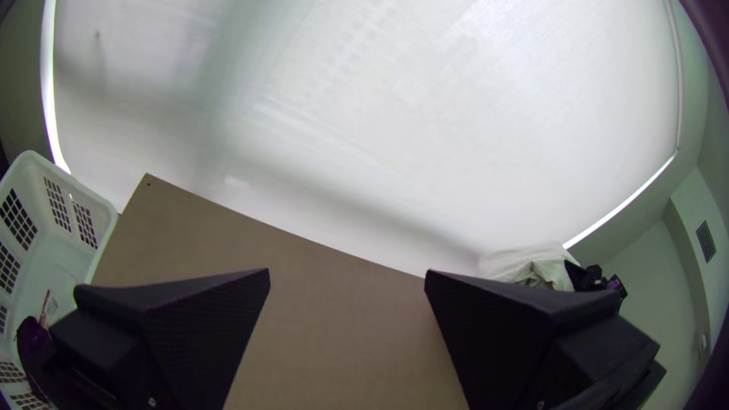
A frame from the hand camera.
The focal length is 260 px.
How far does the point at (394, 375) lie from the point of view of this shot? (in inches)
21.5 inches
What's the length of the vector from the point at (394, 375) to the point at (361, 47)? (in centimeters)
69.7 centimeters
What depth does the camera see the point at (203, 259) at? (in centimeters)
45.7 centimeters
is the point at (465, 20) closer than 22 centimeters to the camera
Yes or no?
no
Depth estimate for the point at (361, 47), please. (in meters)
0.355 meters
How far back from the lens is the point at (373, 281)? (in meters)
0.684 meters
